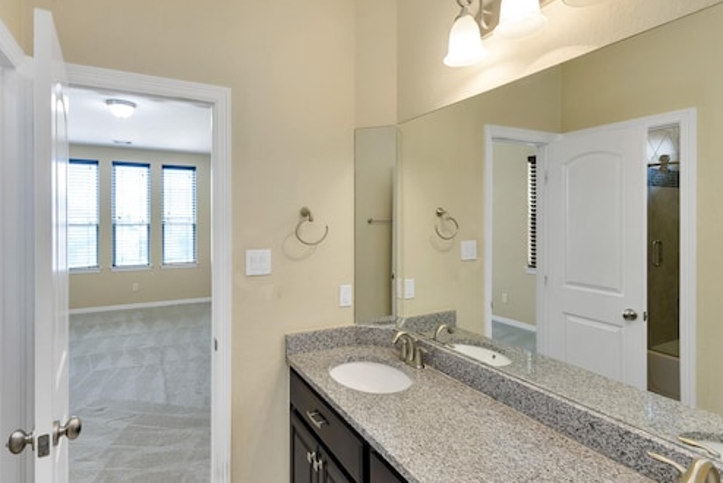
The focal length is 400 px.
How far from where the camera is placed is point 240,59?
186cm

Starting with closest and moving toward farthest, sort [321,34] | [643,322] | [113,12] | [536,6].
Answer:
1. [643,322]
2. [536,6]
3. [113,12]
4. [321,34]

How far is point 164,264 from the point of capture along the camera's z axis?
6889 millimetres

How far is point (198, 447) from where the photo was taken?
2.54 m

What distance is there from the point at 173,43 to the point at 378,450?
1787mm

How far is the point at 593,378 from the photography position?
1.23 meters

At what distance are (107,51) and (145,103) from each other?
2891 mm

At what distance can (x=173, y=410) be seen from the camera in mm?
3046

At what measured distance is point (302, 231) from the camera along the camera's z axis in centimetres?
200

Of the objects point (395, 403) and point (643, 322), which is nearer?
point (643, 322)

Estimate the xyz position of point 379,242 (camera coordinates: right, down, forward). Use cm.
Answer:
(9, 1, 218)

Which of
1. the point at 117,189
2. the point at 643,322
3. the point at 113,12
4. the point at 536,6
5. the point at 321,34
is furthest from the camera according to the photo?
the point at 117,189

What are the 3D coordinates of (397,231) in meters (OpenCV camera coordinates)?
(0.18, -0.05, 2.15)

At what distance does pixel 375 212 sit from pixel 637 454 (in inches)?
57.7

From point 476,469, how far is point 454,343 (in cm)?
76

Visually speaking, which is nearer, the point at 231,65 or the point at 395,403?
the point at 395,403

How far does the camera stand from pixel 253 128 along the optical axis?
1.88 m

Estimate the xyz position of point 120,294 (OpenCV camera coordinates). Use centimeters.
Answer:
(-406, 90, 644)

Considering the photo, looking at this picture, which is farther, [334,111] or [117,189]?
[117,189]

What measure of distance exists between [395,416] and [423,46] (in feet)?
5.34

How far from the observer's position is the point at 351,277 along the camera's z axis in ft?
7.05

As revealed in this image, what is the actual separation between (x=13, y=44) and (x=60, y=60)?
163 mm

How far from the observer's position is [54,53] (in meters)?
1.17
